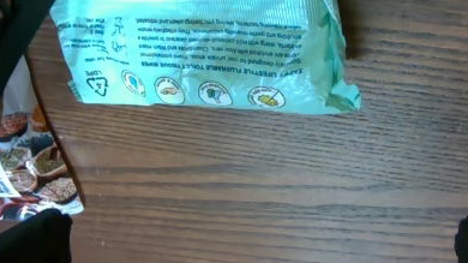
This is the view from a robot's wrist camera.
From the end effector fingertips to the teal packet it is 72mm.
